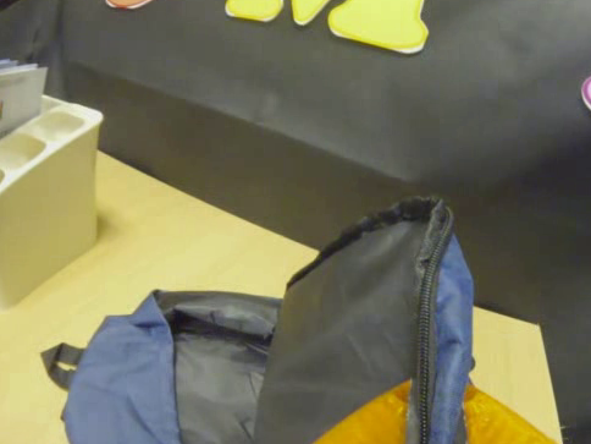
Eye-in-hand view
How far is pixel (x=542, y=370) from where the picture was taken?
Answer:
roughly 0.426 m
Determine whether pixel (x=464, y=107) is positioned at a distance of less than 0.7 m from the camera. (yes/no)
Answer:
yes
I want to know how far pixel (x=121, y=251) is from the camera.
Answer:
roughly 0.546 m
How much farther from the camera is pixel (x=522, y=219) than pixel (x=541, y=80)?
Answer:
roughly 0.070 m
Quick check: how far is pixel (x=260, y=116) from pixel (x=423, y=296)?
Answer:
roughly 0.513 m
